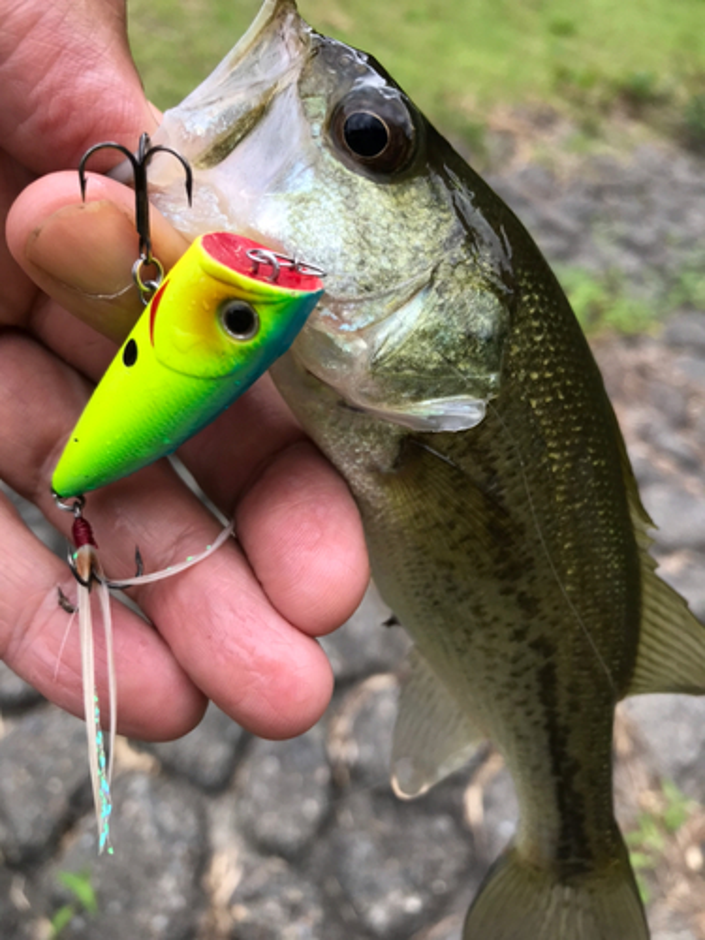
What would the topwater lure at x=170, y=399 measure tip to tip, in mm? Estimated 85 mm.
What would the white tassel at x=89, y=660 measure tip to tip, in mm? Estimated 48 mm.
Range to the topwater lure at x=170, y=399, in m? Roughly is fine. Looks like 0.14 m.
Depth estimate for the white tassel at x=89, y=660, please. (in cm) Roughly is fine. The white tassel at x=89, y=660 sits about 15 cm away.
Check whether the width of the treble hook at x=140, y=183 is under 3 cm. Yes.
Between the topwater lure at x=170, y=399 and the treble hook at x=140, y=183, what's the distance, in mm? Around 27 mm.
